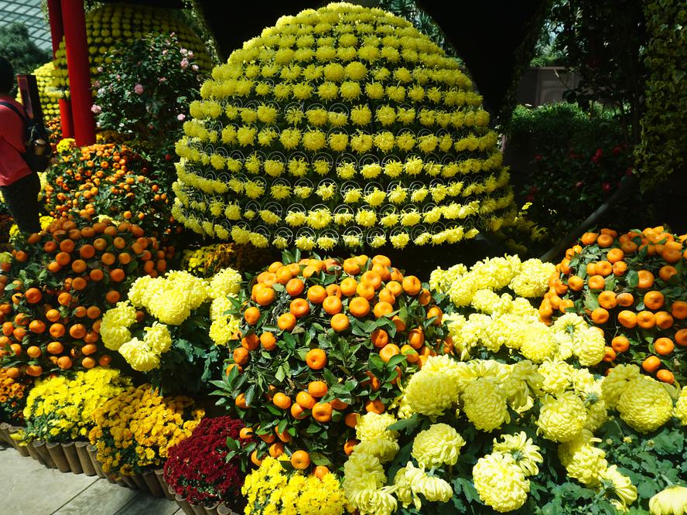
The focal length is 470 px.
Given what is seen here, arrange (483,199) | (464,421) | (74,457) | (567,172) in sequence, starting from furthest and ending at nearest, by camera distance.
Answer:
(567,172) > (483,199) > (74,457) > (464,421)

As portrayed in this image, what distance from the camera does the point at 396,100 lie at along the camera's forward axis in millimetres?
3643

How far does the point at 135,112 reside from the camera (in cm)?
612

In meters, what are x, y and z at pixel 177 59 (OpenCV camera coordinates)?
(-2.08, -2.48, 5.99)

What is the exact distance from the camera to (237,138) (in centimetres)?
376

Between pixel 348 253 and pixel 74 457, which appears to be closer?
pixel 74 457

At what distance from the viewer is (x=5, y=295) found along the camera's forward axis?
137 inches

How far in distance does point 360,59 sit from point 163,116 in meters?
3.25

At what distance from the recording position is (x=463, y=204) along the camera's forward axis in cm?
386

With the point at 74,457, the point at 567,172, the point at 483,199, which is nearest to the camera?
the point at 74,457

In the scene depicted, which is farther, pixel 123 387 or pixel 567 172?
pixel 567 172

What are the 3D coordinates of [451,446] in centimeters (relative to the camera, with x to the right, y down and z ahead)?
(43, 75, 187)

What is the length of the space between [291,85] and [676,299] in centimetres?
298

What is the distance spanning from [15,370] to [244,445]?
1835mm

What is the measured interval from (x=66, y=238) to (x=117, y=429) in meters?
1.45

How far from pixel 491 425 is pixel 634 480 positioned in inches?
27.8

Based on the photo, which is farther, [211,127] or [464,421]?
[211,127]

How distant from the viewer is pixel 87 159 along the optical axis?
614 centimetres

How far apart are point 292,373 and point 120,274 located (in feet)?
5.65

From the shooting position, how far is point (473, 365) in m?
2.22

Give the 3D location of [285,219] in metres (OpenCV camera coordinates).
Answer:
(-0.45, -0.29, 3.67)

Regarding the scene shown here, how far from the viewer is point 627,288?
283 cm

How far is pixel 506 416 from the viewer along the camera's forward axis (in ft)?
6.41
